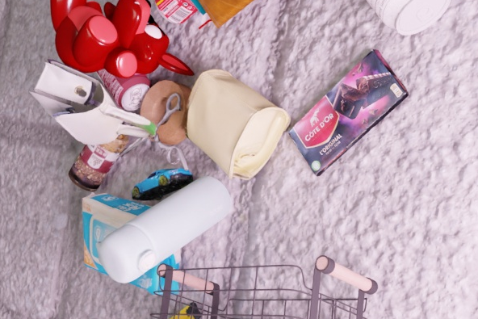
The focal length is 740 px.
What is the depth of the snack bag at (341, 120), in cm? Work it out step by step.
Opposite edges: (301, 153), (392, 70)
Physical span ≈ 14.9 cm
Span in the image = sqrt((392 - 301)^2 + (153 - 70)^2) = 123 px
Depth = focal length * physical span / span in the image = 740 * 14.9 / 123 = 89.6 cm
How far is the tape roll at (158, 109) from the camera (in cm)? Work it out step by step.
Opposite edges: (164, 79), (165, 144)
Physical span ≈ 9.7 cm
Span in the image = sqrt((165 - 164)^2 + (144 - 79)^2) = 65 px
Depth = focal length * physical span / span in the image = 740 * 9.7 / 65 = 110.4 cm
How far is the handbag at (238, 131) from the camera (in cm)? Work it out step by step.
Opposite edges: (190, 92), (274, 149)
Physical span ≈ 13.6 cm
Span in the image = sqrt((274 - 190)^2 + (149 - 92)^2) = 102 px
Depth = focal length * physical span / span in the image = 740 * 13.6 / 102 = 98.7 cm
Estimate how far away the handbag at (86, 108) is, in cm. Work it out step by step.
Opposite edges: (45, 62), (142, 138)
Physical span ≈ 17.8 cm
Span in the image = sqrt((142 - 45)^2 + (138 - 62)^2) = 123 px
Depth = focal length * physical span / span in the image = 740 * 17.8 / 123 = 107.1 cm
